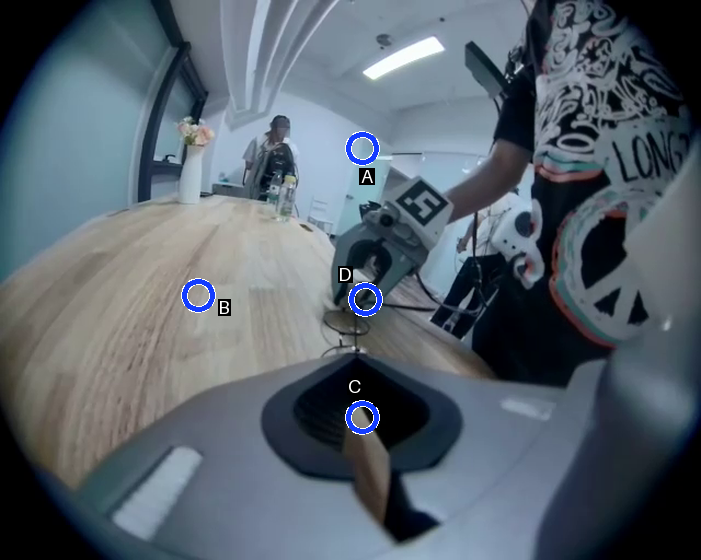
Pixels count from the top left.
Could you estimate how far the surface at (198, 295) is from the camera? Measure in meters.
About 0.146 m
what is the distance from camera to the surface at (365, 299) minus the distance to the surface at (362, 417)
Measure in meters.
About 0.086 m
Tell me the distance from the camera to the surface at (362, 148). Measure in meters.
About 3.234 m
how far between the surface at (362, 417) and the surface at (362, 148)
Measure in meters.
About 4.356 m
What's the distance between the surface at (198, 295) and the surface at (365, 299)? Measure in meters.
About 0.193 m
